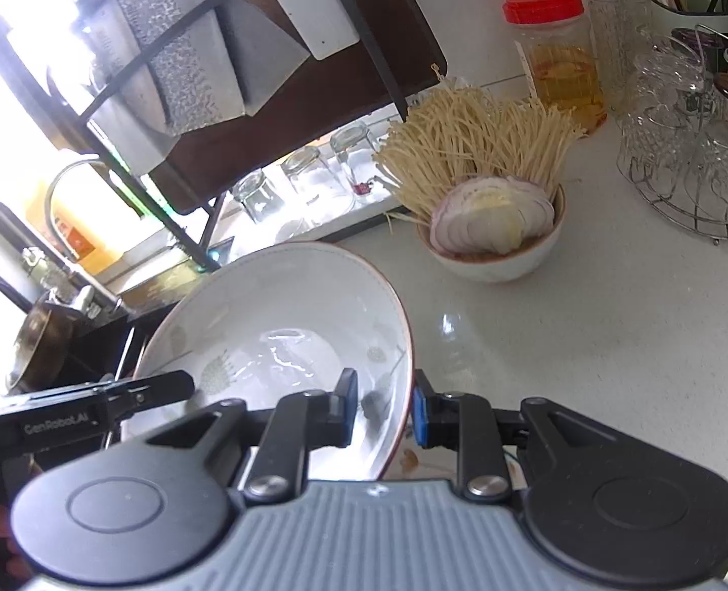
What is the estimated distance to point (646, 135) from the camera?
21.3cm

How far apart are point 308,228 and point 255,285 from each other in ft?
0.901

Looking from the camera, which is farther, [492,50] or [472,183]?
[492,50]

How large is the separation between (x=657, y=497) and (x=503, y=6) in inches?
17.72

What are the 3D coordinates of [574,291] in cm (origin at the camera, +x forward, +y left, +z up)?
(26.6, -16.8, 0.2)

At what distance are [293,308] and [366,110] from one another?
0.942ft

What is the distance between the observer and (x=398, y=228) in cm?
39.9

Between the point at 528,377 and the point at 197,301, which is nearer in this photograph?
the point at 197,301

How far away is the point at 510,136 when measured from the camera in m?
0.256

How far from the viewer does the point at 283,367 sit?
0.627 ft

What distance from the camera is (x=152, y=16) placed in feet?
0.712

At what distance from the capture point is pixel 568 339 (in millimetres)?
248

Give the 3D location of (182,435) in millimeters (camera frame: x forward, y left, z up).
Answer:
(75, 42, -32)

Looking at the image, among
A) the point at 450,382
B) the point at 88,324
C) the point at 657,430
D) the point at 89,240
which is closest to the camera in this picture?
the point at 657,430

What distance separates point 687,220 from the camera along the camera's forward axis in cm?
24.0

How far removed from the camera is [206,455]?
64 mm

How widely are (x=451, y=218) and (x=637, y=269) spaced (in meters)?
0.171
